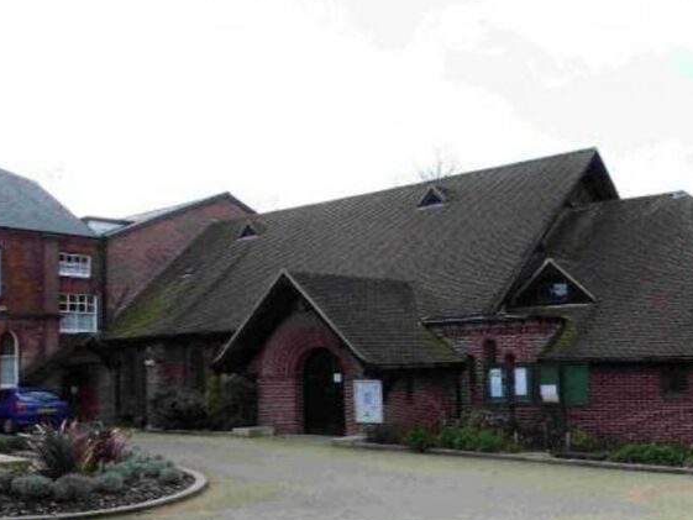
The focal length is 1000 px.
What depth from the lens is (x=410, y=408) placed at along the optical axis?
76.1 ft

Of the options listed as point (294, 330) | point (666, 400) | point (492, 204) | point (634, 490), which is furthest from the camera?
point (492, 204)

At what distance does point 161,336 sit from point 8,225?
20.7 ft

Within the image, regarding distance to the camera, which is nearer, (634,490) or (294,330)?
(634,490)

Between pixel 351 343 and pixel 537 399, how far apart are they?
424 cm

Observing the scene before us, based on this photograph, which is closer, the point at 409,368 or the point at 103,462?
the point at 103,462

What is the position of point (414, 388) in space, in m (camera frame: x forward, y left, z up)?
(23.28, -1.58, -3.00)

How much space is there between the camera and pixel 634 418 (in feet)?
67.9

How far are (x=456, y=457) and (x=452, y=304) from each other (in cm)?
567

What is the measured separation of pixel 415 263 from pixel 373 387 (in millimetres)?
6256

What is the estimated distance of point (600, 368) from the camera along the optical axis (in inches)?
838

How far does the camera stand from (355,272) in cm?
2930

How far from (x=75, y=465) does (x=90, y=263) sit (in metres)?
21.6

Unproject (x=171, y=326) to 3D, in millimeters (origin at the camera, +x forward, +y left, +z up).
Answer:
(30826, 5381, -2051)

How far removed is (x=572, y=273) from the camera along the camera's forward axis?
938 inches

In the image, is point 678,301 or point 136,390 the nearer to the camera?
point 678,301

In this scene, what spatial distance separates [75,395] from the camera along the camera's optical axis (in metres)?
33.8

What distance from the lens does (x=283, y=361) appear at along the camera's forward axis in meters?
24.8

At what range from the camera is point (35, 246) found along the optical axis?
108 ft

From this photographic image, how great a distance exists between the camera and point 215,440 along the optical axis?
24024 mm

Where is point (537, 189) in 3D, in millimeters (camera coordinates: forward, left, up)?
(28363, -5428, 1993)

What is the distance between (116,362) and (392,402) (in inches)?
530

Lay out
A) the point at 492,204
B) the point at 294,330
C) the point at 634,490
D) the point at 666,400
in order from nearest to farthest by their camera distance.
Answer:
1. the point at 634,490
2. the point at 666,400
3. the point at 294,330
4. the point at 492,204
